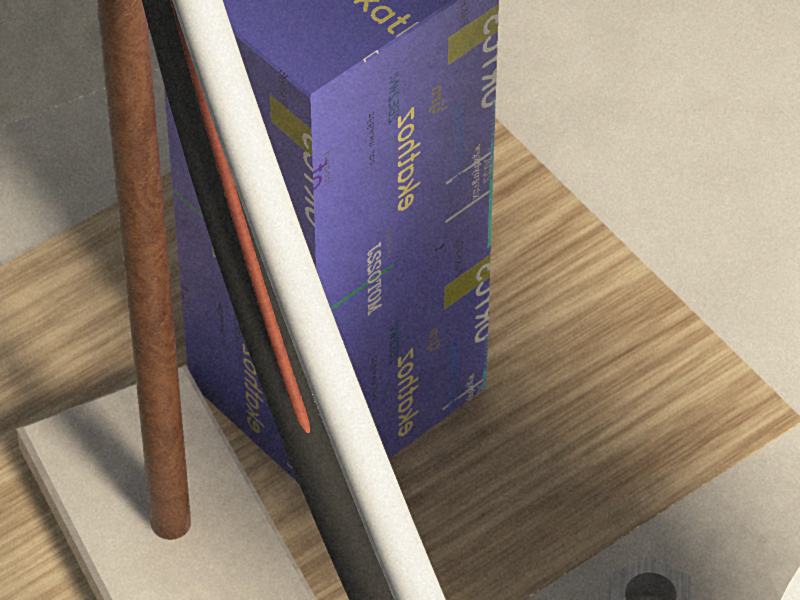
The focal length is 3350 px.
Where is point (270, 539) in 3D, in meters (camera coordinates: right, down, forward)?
(-0.042, 0.077, 1.082)

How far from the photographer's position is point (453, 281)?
1.075m

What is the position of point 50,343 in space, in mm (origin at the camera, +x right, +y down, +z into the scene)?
(-120, 15, 1150)

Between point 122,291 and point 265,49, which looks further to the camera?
point 122,291

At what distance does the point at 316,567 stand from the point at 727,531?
13.6 centimetres

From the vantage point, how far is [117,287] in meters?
1.165

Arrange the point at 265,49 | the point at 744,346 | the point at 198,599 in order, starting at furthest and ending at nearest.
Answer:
the point at 744,346 → the point at 198,599 → the point at 265,49

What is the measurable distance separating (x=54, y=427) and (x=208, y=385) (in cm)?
5.5

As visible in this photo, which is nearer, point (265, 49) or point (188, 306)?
point (265, 49)

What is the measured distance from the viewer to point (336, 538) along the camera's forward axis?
86.7cm

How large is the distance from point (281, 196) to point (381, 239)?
0.205 metres

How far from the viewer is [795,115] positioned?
47.85 inches

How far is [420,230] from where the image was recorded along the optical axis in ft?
3.409

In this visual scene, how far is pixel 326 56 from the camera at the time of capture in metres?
0.957

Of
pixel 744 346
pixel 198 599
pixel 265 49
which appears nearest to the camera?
pixel 265 49

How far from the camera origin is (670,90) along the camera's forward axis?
122.3cm

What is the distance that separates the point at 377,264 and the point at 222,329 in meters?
0.079

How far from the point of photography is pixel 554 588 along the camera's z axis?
3.574ft

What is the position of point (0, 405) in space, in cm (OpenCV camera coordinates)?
(-13.5, 3.6, 113.4)

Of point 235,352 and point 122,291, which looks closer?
point 235,352

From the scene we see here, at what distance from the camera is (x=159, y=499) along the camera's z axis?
106.5 centimetres

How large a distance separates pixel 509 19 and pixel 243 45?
0.973ft

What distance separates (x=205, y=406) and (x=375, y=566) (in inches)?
10.17
